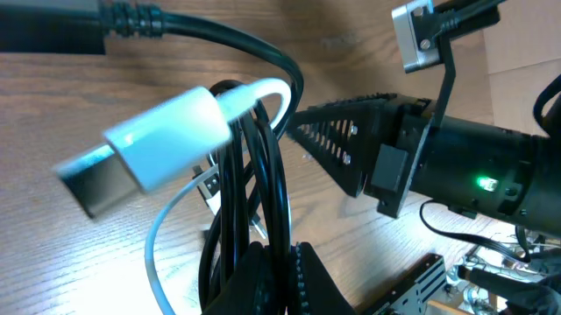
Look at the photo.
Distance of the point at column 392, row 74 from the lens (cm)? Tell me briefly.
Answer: Roughly 50.7 cm from the viewpoint.
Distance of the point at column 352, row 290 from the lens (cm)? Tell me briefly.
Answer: Roughly 45.5 cm from the viewpoint.
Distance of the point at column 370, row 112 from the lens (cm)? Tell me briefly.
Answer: Roughly 17.4 cm from the viewpoint.
